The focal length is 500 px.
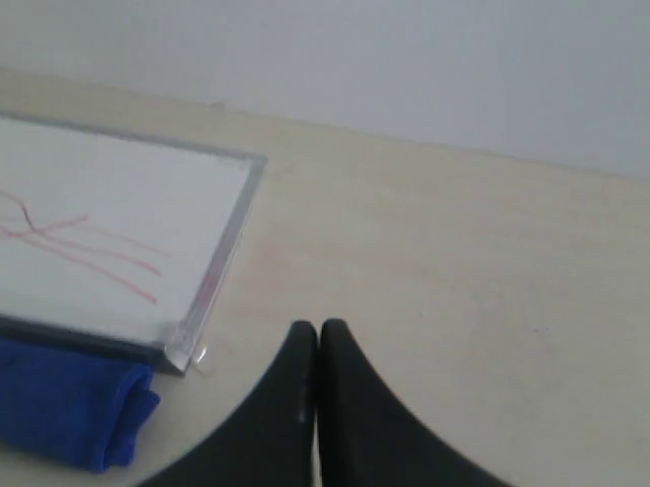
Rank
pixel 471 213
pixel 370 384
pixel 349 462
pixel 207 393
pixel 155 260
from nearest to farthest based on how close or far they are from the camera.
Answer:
pixel 349 462
pixel 370 384
pixel 207 393
pixel 155 260
pixel 471 213

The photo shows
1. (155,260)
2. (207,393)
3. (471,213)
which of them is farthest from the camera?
(471,213)

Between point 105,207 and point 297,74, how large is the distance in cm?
28.2

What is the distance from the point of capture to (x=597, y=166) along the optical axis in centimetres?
65.0

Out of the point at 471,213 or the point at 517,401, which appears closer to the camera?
the point at 517,401

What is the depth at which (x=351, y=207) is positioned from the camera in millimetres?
563

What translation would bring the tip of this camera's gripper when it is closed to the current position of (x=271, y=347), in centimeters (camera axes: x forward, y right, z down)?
(30.0, -4.3, 7.2)

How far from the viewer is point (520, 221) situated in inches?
22.49

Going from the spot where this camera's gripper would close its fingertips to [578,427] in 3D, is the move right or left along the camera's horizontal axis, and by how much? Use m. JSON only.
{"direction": "right", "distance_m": 0.200}

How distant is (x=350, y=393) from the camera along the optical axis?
0.084m

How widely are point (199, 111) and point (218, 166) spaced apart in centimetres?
13.0

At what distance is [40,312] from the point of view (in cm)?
41.8

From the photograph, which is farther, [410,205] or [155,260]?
[410,205]

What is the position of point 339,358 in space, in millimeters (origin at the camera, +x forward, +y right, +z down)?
(96, 3, 26)

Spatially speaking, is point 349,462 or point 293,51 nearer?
point 349,462

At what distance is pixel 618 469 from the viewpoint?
1.227 ft

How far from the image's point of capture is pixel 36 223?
494mm

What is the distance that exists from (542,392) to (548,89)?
1.163 feet

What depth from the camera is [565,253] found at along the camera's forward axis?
0.540m

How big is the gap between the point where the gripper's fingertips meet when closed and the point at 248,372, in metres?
0.301

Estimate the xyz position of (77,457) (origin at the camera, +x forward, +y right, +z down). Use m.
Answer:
(0.326, -0.158, 0.151)

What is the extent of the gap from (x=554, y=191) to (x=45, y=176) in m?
0.589

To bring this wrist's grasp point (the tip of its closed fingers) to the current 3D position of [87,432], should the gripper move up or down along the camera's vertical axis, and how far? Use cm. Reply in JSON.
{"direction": "down", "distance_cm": 10.4}

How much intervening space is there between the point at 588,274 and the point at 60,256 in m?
0.519

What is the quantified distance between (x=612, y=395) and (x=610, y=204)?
10.87 inches

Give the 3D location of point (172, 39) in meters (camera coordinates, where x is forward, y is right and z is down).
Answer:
(0.632, -0.190, -0.232)

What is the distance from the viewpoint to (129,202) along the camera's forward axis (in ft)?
1.740
